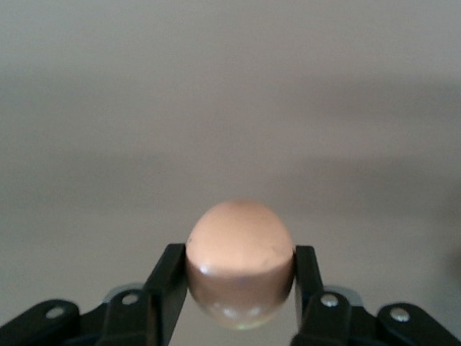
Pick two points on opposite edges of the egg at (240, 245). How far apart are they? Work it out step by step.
Actual span ≈ 5.1 cm
Endpoints: (240, 200), (240, 329)
Span in pixels = 329 - 200 = 129 px
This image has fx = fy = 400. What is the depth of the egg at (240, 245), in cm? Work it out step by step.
Depth = focal length · actual span / span in pixels = 400 · 5.1 / 129 = 15.8 cm
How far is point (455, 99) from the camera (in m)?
0.30
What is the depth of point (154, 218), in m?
0.33
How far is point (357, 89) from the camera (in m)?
0.30
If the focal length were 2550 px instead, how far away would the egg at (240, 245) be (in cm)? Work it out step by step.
Depth = focal length · actual span / span in pixels = 2550 · 5.1 / 129 = 100.8 cm
